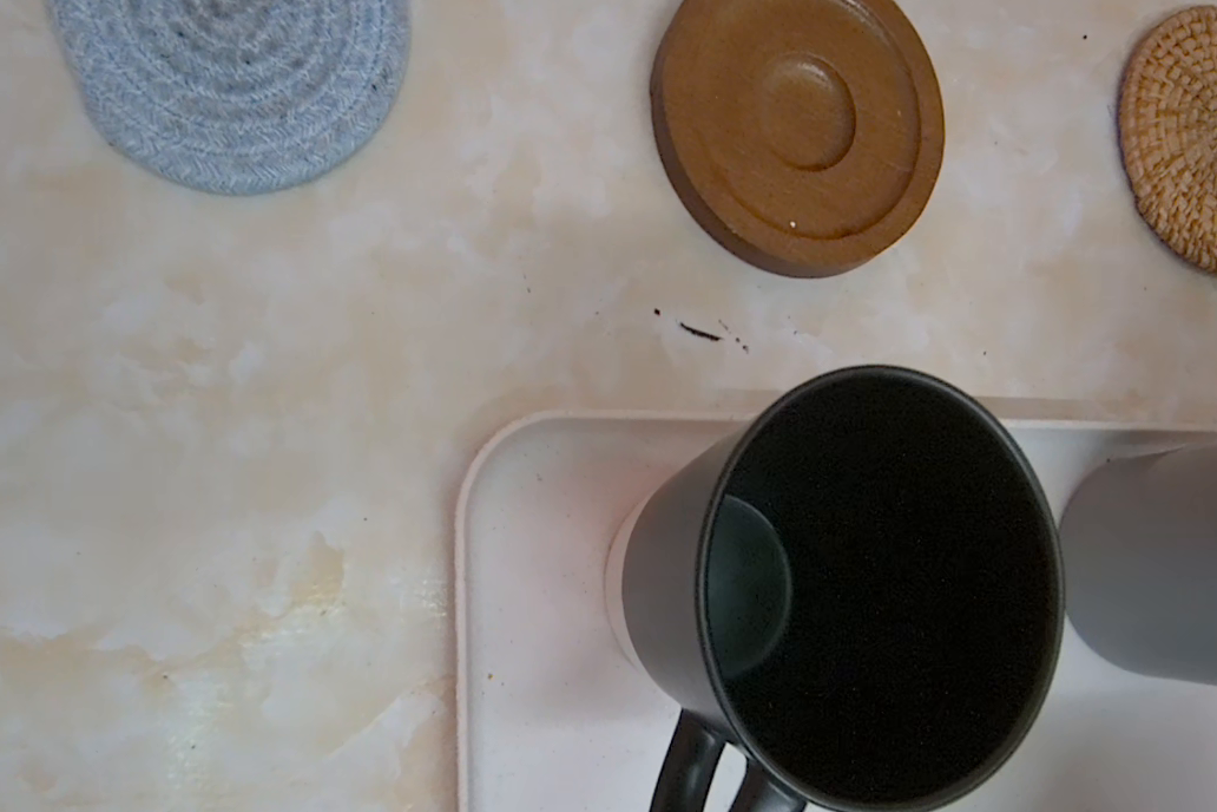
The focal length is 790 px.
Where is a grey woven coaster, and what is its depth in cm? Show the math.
Pixel: (232, 13)
Endpoints: (51, 12), (409, 12)
Span in the image = 409 - 51 = 358 px
Physical span ~ 10.6 cm
Distance from the camera = focal length * physical span / span in the image = 790 * 10.6 / 358 = 23.4 cm
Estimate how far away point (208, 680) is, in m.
0.24
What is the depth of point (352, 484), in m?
0.25
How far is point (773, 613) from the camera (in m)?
0.26
